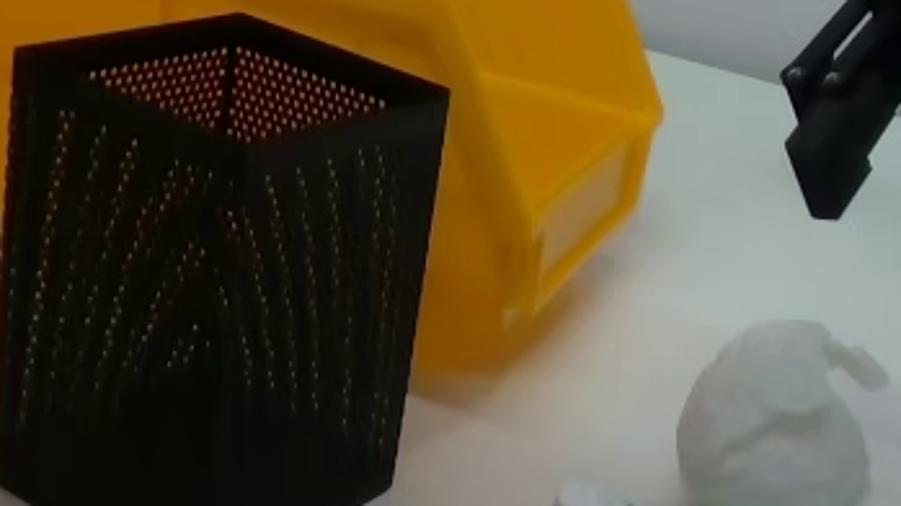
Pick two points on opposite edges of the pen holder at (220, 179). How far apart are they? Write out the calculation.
True size ≈ 9.7 cm
Edge pixels: (1, 271), (415, 330)
Size in pixels = sqrt((415 - 1)^2 + (330 - 271)^2) = 418 px
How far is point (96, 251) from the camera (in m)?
0.345
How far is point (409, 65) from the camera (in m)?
0.435
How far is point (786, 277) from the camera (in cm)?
59.6
